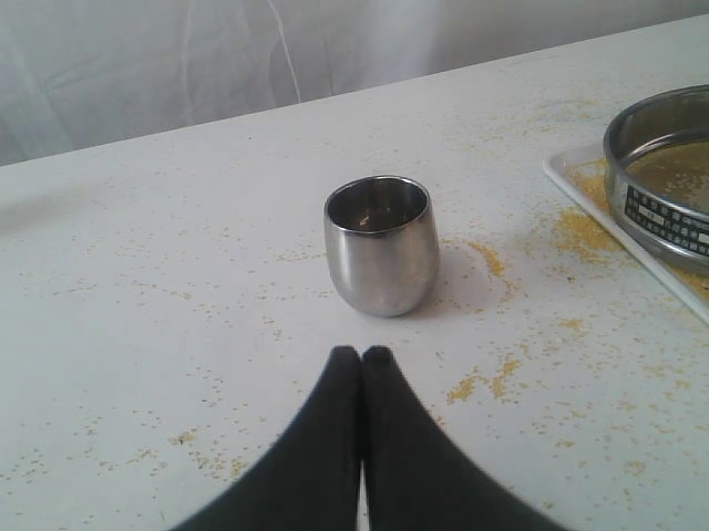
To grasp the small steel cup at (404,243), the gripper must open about 2.7 in.
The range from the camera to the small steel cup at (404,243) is 12.3 in.
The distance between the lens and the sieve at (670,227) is 13.2 in.
